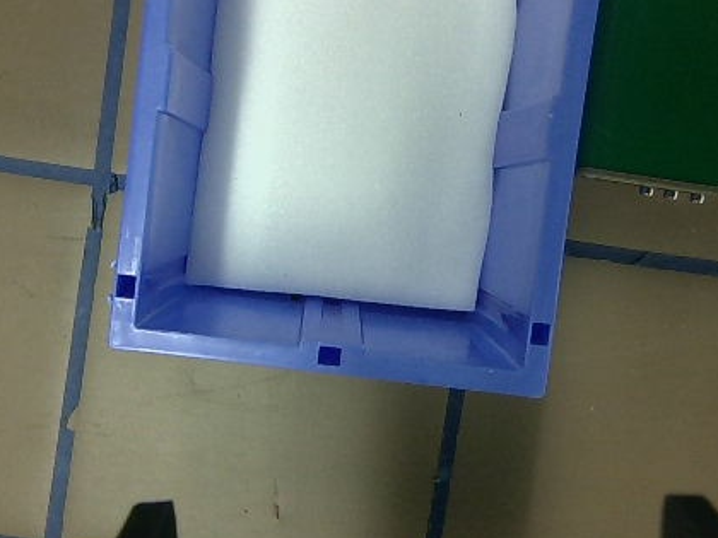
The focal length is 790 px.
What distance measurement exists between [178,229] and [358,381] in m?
0.154

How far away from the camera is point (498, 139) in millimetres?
444

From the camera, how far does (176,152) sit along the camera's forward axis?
15.28 inches

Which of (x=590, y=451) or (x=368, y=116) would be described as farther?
(x=590, y=451)

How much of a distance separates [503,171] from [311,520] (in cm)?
24.8

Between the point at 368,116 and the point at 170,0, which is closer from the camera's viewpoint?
the point at 170,0

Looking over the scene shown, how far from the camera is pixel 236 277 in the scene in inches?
17.72

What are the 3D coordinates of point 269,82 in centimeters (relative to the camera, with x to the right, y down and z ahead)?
(-5.1, -10.6, 44.3)

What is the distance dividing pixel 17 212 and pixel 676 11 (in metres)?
0.395

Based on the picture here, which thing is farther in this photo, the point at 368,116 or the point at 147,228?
the point at 368,116

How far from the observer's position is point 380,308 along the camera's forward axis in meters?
0.468

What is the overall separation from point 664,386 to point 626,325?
0.046 m

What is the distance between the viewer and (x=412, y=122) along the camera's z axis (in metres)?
0.448

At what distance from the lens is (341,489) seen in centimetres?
50.3

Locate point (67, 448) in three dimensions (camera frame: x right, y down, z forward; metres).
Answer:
(-0.181, 0.111, 0.495)

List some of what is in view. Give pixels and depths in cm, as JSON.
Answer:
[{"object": "bin", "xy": [151, 251], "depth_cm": 36.5}]

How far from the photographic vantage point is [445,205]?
453 mm

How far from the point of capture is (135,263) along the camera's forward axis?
13.71 inches
